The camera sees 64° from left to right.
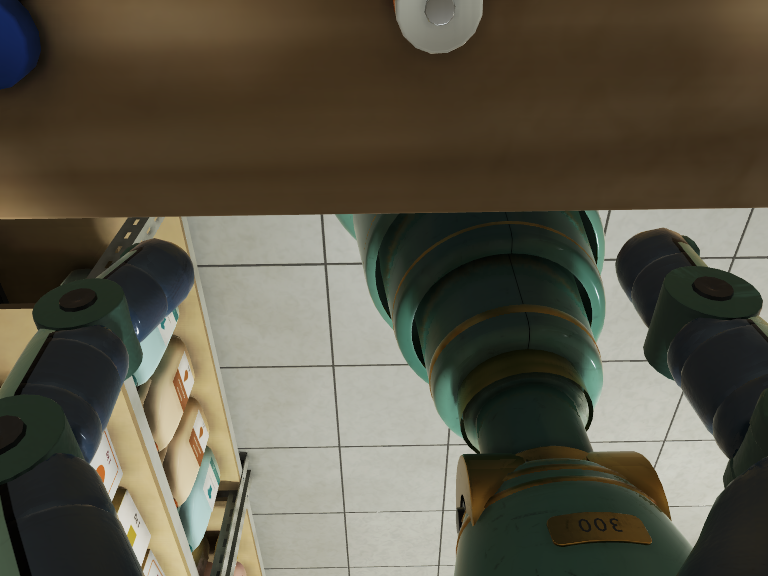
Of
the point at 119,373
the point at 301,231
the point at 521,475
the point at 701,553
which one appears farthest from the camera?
the point at 301,231

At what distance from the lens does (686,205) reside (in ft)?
1.120

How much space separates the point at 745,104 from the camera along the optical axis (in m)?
0.309

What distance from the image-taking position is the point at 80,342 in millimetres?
70

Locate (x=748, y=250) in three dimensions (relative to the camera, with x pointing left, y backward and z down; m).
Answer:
(-0.796, -1.330, -0.082)

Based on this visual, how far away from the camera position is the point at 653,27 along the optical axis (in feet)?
0.941

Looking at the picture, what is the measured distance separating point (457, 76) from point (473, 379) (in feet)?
1.039

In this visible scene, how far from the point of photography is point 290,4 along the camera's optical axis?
0.279 metres

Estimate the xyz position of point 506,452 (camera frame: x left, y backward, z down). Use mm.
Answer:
(-98, -486, 131)

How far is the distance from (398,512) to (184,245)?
1.106 metres

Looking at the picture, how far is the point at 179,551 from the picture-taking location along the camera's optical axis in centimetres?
112.3

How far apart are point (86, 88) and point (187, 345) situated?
1094 millimetres

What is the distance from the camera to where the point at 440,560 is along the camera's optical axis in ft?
6.589

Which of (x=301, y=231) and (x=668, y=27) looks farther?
(x=301, y=231)

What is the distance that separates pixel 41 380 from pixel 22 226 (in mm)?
1278

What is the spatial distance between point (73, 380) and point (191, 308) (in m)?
1.264

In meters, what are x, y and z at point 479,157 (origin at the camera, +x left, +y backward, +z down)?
(-0.051, -0.323, -0.069)

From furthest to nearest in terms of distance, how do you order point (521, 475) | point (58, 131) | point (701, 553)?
point (521, 475), point (58, 131), point (701, 553)

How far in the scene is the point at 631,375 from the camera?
1540 millimetres

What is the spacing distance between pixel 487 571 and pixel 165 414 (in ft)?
3.180

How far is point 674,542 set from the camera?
1.241 ft

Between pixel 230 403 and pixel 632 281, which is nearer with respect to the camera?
pixel 632 281

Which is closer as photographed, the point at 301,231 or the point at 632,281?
the point at 632,281
